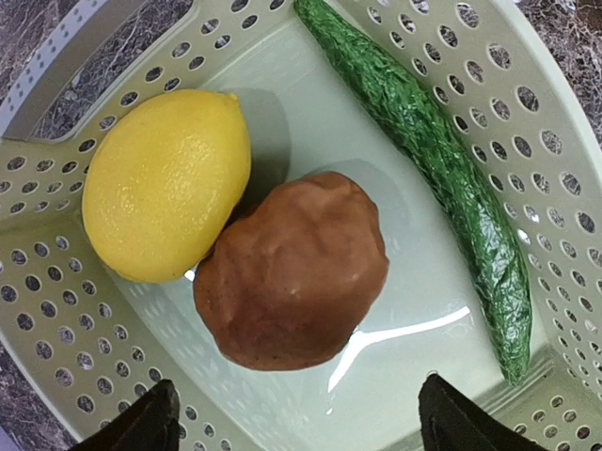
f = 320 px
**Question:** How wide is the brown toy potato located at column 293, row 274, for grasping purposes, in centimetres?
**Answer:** 7.7cm wide.

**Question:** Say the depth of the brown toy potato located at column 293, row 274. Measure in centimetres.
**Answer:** Roughly 9.8cm from the viewpoint.

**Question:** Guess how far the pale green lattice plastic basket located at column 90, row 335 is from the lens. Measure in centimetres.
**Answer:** About 13.1cm from the camera.

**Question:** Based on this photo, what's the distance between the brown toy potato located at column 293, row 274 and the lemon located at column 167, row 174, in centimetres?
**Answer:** 5.4cm

